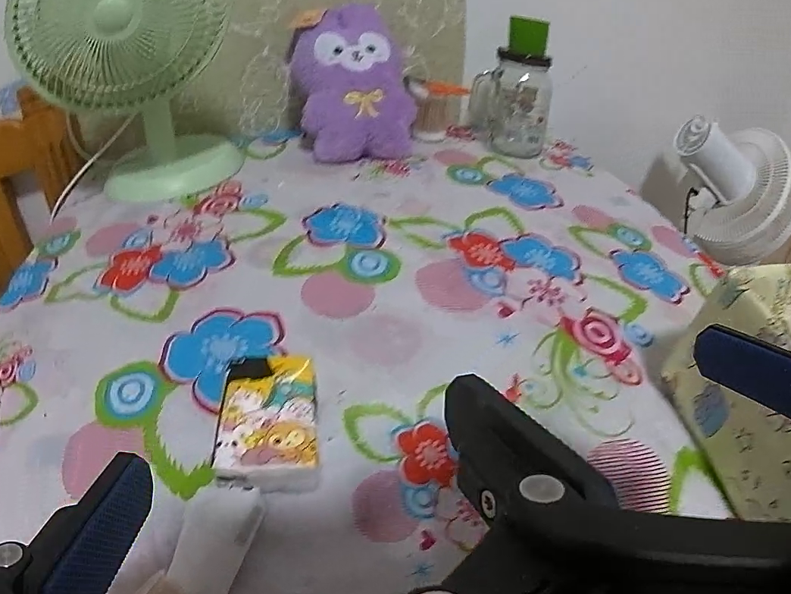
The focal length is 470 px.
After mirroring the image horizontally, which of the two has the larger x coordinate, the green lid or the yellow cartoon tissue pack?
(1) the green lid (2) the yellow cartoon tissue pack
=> 2
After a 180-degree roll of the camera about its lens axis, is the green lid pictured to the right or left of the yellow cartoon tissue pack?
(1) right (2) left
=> 2
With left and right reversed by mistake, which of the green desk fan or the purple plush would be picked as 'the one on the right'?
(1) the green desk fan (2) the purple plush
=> 1
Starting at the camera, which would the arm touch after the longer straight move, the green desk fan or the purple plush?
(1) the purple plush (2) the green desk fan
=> 1
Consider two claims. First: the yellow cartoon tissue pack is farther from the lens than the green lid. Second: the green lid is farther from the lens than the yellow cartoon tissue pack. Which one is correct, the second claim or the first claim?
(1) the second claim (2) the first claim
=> 1
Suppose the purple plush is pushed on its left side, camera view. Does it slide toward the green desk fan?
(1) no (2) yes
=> 1
